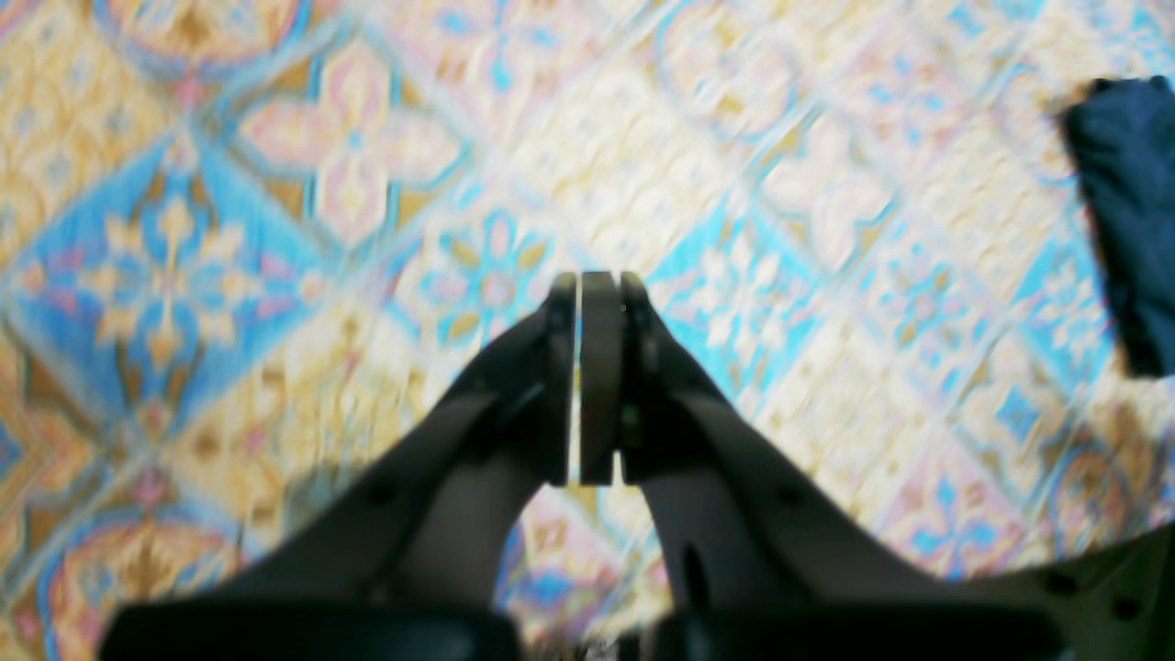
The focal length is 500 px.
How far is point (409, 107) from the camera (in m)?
0.220
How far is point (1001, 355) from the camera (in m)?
0.306
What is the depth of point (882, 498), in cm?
26.6
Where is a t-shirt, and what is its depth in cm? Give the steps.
Position in the image: (1130, 221)
Opposite edges: (1119, 80), (1119, 338)
Size in pixels = 338 - 80 = 258 px
Real size ~ 18.6 cm
Distance from the camera = focal length * real size / size in pixels = 500 * 18.6 / 258 = 36.0 cm
